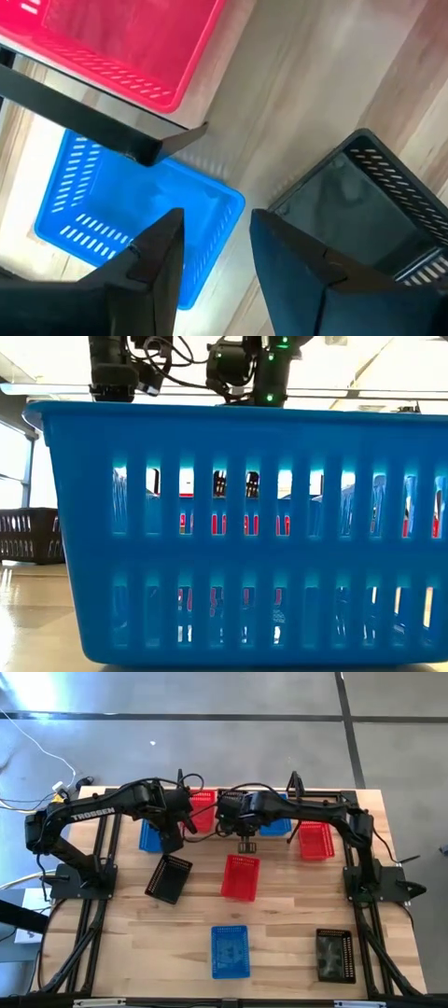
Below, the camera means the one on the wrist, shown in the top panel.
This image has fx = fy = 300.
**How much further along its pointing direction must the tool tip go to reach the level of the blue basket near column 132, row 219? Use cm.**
Roughly 17.8 centimeters

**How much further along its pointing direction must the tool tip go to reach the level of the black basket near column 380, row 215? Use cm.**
Roughly 14.5 centimeters

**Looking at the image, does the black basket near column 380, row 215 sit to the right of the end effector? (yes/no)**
Yes

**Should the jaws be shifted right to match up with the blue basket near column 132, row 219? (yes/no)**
No

